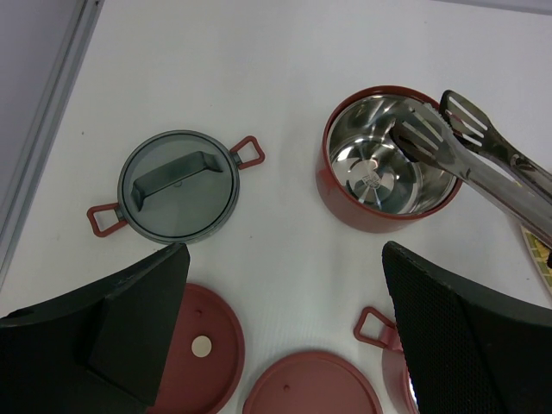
Going 5 inches along the direction the fingers point: short of the round grey lid at <177, 185> still? Answer in JSON.
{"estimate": true}
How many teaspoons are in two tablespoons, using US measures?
Six teaspoons.
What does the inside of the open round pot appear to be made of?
It appears to be made of shiny metal, probably stainless steel.
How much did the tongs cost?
Can't tell from the photo.
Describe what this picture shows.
A robot gripper's dark fingers are over a white surface holding toy-like cookware, including red pots, a grey lid, reddish round discs and metal tongs.
